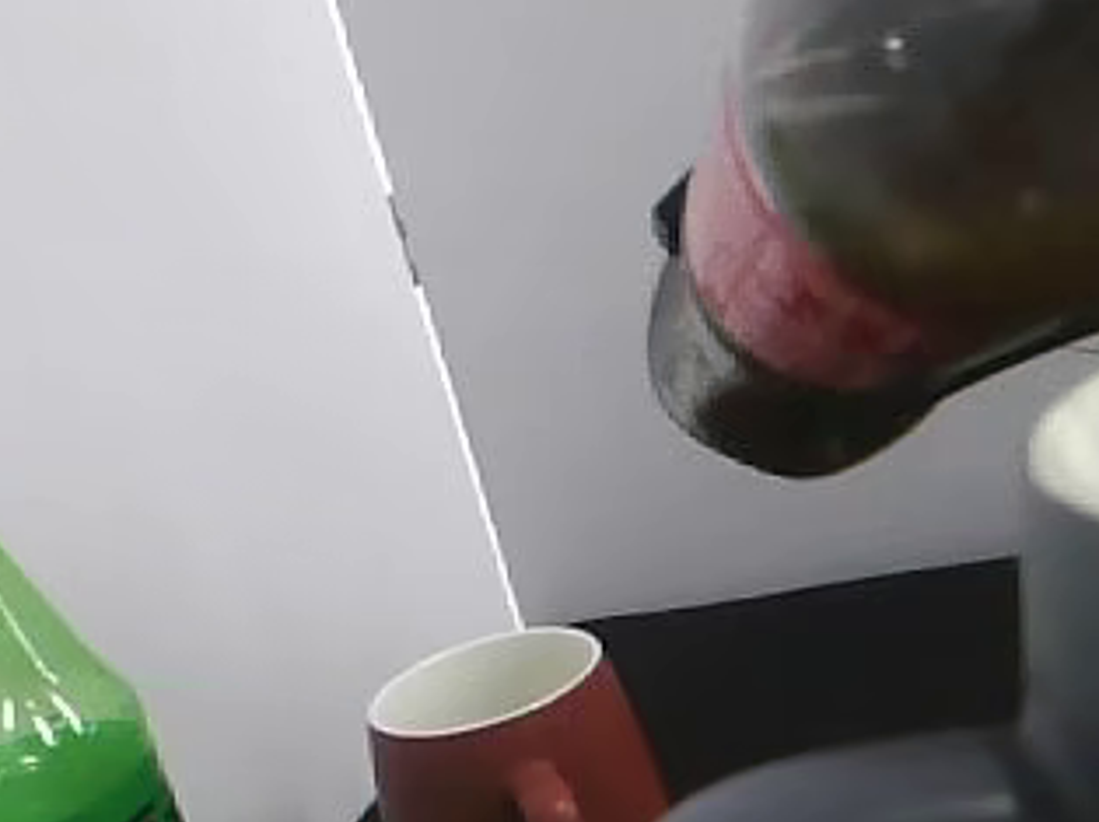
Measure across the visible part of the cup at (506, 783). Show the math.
Real size ≈ 8.0 cm
Edges: (382, 819), (644, 744)
Size in the image = √((644 − 382)² + (819 − 744)²) = 273 px
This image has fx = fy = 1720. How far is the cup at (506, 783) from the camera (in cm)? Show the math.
Distance = focal length × real size ÷ size in the image = 1720 × 8.0 ÷ 273 = 50.4 cm
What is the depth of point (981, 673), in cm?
60.2
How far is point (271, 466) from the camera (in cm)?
61.7
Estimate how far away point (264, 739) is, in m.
0.589
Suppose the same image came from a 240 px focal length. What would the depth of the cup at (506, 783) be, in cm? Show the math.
Distance = focal length × real size ÷ size in the image = 240 × 8.0 ÷ 273 = 7.0 cm
